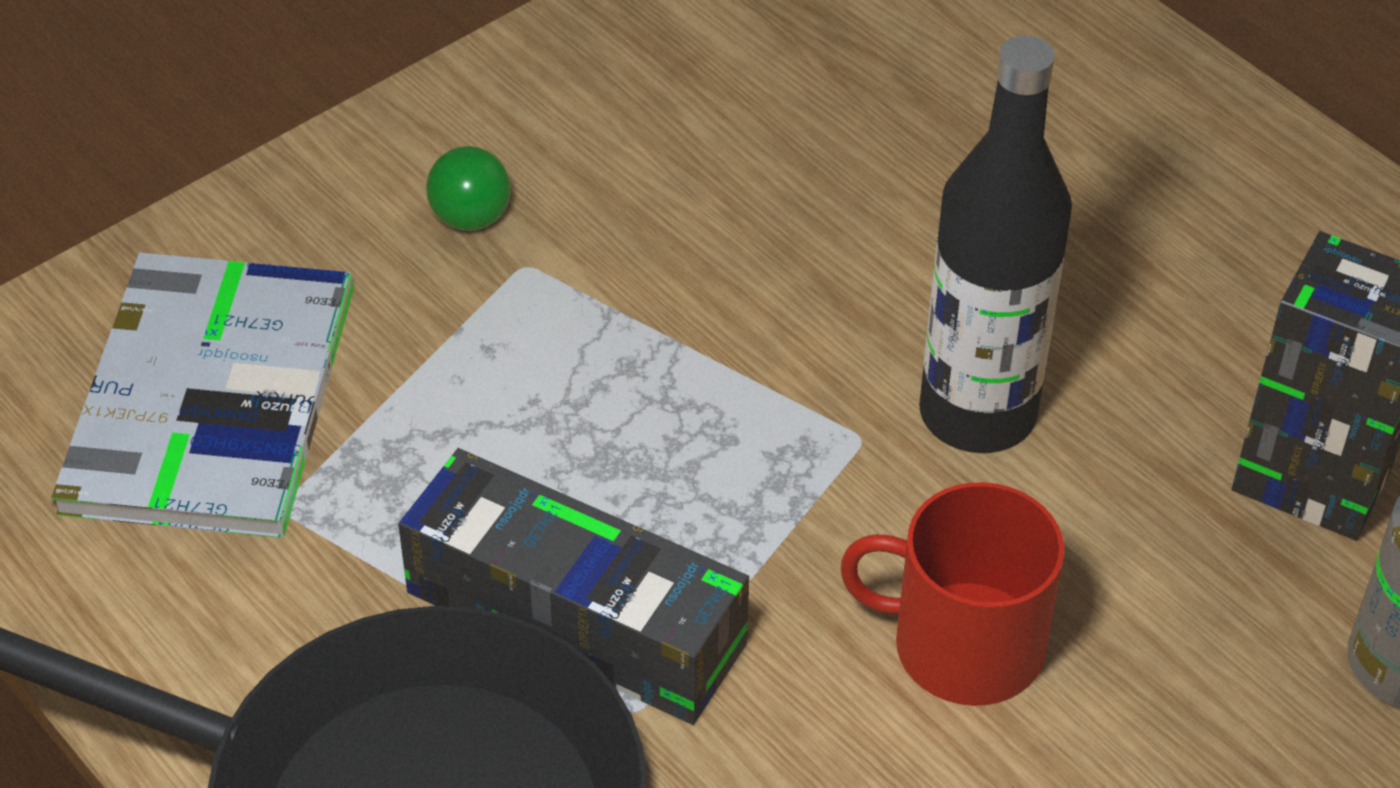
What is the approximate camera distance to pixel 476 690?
151.1 cm

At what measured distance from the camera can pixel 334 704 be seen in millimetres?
1496

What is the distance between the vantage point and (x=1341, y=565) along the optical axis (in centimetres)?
158.1

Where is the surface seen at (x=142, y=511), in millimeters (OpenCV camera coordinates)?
(-341, 72, 1587)

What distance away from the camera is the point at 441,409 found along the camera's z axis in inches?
65.18

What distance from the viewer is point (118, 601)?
5.103 ft

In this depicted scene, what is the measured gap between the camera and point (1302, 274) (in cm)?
149.9

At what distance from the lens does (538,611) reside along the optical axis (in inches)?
58.98

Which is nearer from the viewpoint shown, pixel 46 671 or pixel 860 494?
pixel 46 671

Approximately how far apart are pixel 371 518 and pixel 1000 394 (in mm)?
394

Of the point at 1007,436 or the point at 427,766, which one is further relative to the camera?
the point at 1007,436

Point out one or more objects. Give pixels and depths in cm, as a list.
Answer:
- box (578, 581): 148.1 cm
- bottle (997, 268): 150.9 cm

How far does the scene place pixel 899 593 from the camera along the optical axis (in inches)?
61.58

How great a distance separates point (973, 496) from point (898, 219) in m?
0.324

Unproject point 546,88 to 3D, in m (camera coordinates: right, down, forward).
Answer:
(-0.109, -0.218, 1.853)

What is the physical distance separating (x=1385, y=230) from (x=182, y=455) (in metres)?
0.816

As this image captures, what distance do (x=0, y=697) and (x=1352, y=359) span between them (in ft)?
4.447

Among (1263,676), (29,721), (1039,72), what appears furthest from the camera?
(29,721)
